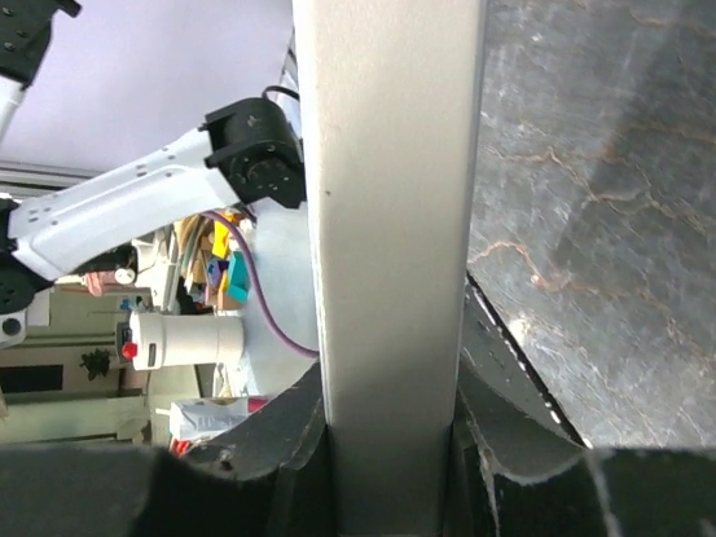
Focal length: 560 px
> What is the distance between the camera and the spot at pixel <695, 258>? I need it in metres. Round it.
That's 0.27 m.
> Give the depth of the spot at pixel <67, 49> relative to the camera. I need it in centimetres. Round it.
Around 71 cm.
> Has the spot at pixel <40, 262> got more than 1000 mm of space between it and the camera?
no
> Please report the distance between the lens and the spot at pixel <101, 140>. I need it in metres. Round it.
The camera is 0.80 m from the spot at pixel <101, 140>.
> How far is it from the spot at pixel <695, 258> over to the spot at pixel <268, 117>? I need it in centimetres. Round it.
It comes to 37 cm.
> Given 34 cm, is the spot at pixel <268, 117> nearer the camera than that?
no
